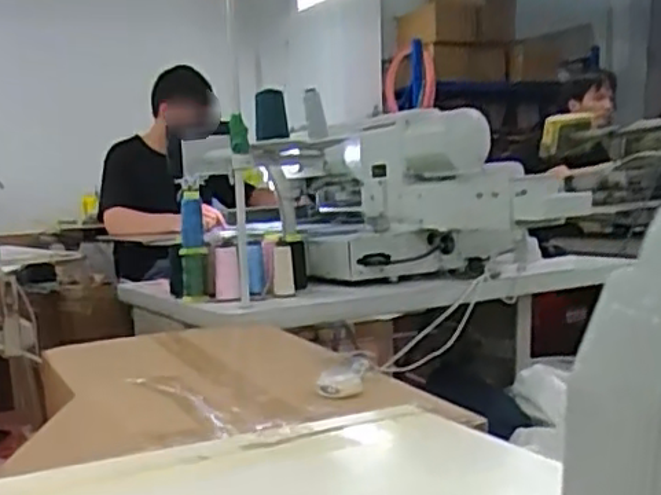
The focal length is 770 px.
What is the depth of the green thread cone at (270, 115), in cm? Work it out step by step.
Edges: (267, 88), (273, 141)
True size ≈ 10.1 cm
Apparent size = sqrt((273 - 267)^2 + (141 - 88)^2) = 53 px
Depth = focal length * true size / apparent size = 770 * 10.1 / 53 = 146.7 cm
